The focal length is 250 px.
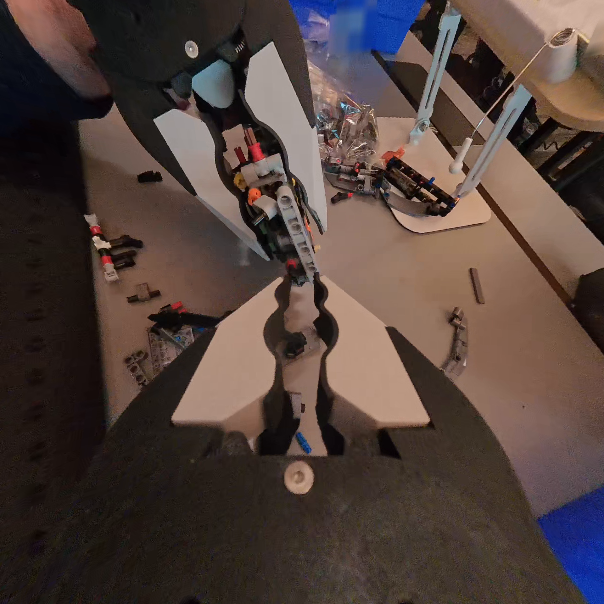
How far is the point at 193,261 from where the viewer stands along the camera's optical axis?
240 millimetres

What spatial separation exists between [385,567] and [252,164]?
168 millimetres

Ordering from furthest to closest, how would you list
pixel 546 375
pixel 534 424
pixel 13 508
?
1. pixel 546 375
2. pixel 534 424
3. pixel 13 508

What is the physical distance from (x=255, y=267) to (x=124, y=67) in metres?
0.157

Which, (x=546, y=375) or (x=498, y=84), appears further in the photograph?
(x=498, y=84)

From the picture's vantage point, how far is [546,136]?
1528mm

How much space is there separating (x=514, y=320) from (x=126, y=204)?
43.9 cm

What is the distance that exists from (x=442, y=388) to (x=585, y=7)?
288 millimetres

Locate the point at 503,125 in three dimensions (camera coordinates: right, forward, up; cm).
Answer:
(20.2, 25.5, 17.7)

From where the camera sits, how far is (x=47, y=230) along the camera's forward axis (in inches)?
7.91

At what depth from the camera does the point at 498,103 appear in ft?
5.156

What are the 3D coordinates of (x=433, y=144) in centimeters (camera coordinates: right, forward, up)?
(21.5, 41.3, 25.7)

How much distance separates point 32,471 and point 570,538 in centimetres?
34.1

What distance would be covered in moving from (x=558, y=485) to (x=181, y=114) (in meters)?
0.403

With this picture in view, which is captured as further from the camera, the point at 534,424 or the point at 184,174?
the point at 534,424

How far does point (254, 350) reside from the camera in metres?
0.084

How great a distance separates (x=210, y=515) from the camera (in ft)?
0.145

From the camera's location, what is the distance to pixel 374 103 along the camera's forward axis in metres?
0.435

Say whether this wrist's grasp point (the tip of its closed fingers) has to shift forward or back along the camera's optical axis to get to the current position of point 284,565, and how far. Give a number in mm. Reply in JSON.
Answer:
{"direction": "back", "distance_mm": 113}

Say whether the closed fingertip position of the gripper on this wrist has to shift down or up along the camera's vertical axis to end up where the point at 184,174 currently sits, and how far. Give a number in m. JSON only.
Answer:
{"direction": "up", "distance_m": 0.061}

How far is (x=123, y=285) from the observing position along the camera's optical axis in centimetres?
21.6

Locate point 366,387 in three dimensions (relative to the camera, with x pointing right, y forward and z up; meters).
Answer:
(0.018, 0.072, -0.024)

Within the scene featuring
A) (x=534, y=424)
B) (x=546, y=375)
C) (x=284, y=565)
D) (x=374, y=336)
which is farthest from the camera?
(x=546, y=375)

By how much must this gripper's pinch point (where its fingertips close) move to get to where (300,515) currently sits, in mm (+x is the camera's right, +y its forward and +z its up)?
(-1, -108, -52)

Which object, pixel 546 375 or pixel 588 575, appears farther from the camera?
pixel 546 375

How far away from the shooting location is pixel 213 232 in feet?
0.846

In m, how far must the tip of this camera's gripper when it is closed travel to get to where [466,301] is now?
0.237
